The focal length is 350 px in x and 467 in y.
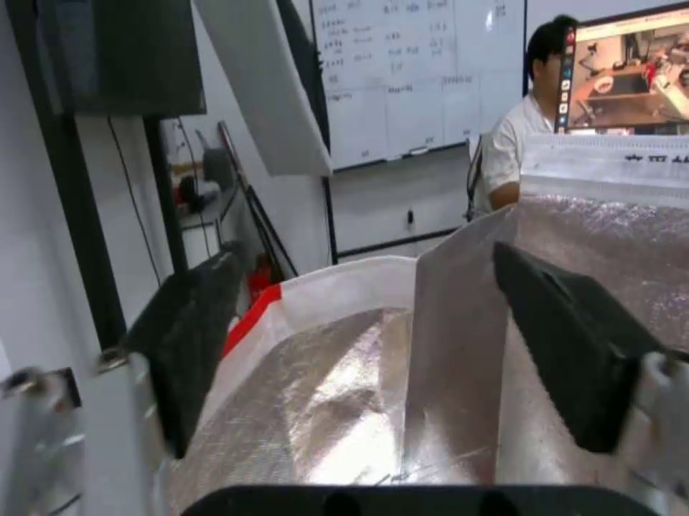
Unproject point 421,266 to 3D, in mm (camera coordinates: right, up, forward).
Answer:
(57, -5, 254)

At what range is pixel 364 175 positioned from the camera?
9.308 feet

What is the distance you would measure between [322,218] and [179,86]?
1.885 m

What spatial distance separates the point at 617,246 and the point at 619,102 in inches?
41.29

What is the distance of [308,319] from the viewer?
0.238m

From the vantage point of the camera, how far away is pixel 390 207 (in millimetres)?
2948

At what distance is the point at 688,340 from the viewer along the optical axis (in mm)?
220

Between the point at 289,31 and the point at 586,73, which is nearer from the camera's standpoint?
the point at 586,73

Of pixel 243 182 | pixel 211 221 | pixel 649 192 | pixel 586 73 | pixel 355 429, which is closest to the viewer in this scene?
pixel 649 192

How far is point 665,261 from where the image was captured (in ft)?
0.728

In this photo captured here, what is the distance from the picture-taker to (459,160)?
2958 mm

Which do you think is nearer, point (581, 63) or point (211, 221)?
point (581, 63)

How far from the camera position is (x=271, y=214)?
284.3cm

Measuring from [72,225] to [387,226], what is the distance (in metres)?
2.486

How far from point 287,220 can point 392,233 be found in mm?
897

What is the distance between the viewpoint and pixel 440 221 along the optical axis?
10.036ft

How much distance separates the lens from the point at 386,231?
9.816 feet

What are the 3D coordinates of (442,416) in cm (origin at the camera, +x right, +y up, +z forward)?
(9.2, -11.2, 32.5)

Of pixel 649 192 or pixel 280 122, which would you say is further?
pixel 280 122

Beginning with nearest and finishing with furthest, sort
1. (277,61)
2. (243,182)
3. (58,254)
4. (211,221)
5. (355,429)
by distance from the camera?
1. (355,429)
2. (58,254)
3. (277,61)
4. (211,221)
5. (243,182)

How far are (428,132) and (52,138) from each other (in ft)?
7.963

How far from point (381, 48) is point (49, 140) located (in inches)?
88.05

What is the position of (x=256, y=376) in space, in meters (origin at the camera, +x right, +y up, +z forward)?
(-0.054, -0.055, 0.215)
